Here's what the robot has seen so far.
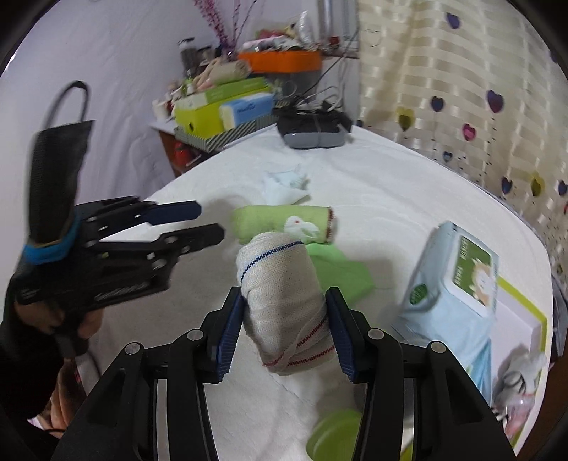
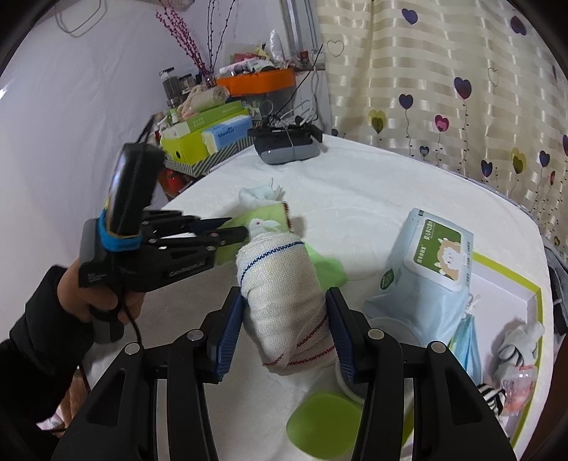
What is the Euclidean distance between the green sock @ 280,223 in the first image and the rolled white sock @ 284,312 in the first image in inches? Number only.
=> 5.5
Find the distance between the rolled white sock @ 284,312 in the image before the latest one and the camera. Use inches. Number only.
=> 3.9
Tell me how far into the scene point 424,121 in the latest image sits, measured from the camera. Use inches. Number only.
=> 17.9
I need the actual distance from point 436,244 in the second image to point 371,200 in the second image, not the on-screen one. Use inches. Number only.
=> 6.8
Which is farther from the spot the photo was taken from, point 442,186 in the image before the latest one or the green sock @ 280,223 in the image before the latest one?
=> point 442,186 in the image before the latest one
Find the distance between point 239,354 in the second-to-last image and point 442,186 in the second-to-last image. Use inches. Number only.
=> 16.8
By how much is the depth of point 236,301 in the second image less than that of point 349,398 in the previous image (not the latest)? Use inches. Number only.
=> 1.7
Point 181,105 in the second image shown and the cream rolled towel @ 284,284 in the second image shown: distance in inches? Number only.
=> 42.1
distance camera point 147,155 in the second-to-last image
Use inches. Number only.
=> 36.4
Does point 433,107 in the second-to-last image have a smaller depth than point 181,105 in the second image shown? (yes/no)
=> Yes
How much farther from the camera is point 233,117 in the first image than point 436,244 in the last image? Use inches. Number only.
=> 11.5
